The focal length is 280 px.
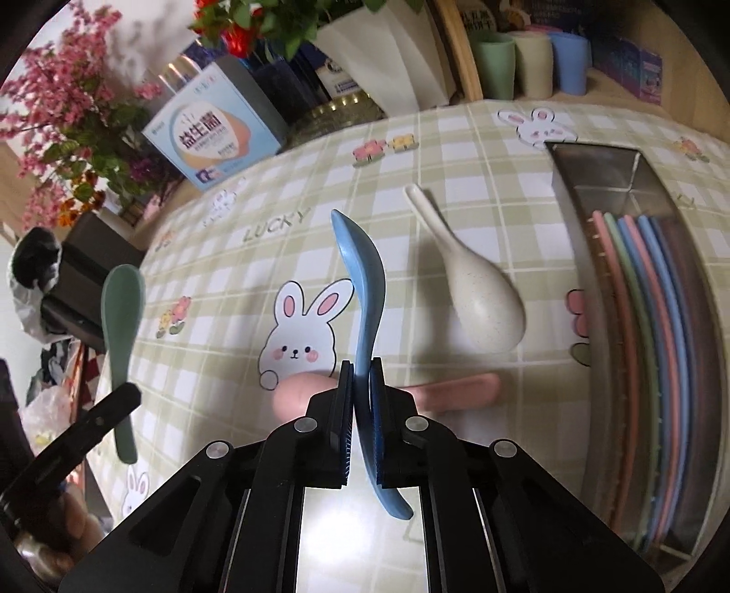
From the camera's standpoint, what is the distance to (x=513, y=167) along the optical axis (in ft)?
0.660

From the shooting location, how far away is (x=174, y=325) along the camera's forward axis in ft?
0.975

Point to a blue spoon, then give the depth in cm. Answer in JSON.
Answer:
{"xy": [363, 274], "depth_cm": 12.2}

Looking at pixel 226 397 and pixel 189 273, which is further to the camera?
pixel 189 273

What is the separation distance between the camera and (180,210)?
1.695ft

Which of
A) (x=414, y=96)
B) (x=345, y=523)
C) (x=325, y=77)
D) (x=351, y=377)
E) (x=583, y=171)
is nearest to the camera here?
(x=351, y=377)

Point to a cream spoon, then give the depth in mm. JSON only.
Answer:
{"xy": [475, 292], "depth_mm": 152}

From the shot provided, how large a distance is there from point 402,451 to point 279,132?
1.887 feet

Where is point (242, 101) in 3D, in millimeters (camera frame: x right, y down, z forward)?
(-210, -361, 377)

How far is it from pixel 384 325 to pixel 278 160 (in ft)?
1.132

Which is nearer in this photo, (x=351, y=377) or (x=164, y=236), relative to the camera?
(x=351, y=377)

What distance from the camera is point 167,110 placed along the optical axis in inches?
14.47

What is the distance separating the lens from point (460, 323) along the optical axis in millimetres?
162

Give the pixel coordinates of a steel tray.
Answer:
(593, 169)

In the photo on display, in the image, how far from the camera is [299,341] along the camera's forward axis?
20.4cm

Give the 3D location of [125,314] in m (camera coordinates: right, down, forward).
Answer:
(-0.173, 0.009, 0.156)

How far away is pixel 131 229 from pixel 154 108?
55.7cm

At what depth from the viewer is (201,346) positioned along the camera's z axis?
25.3cm

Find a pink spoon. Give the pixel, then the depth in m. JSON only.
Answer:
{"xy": [456, 390], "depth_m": 0.135}

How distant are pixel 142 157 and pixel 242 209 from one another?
2.387ft

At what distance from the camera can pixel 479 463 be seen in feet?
0.206
